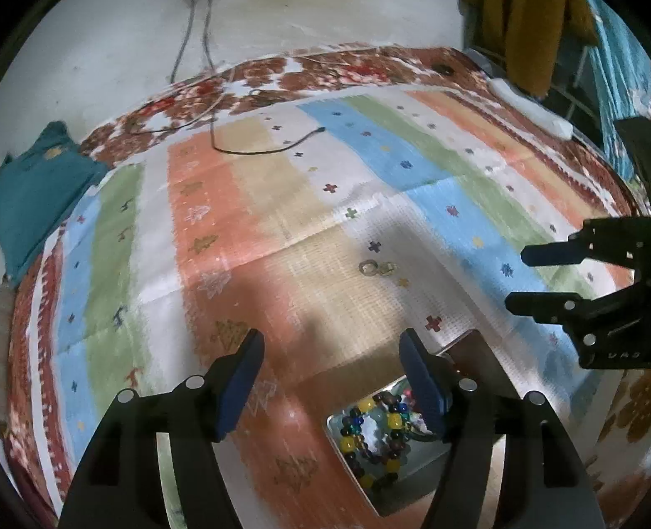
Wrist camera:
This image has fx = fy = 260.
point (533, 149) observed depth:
49.5 cm
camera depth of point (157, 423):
5.8 cm
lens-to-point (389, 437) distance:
17.9 cm
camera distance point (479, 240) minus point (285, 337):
6.6 cm
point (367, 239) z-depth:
30.8 cm
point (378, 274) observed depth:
28.2 cm
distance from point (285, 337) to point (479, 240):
28.0 cm
